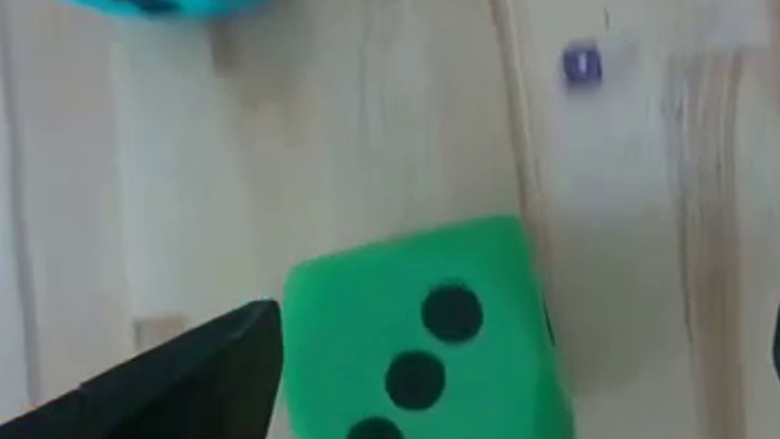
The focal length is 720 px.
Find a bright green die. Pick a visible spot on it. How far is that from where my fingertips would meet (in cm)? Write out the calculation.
Where the fingertips would meet: pixel (534, 327), depth ≈ 11.0 cm
Bright green die: pixel (429, 404), depth ≈ 19.8 cm
Ahead = object depth - fingertip depth = 19.8 - 11.0 = 8.8 cm
Right of the fingertips ≈ -2.1 cm
Down from the fingertips ≈ 3.7 cm
Distance = √(ahead² + right² + down²) = √(8.8² + (-2.1)² + 3.7²) = 9.8 cm
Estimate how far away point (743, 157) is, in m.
0.268
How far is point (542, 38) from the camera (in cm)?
27.8
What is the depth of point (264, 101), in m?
0.291
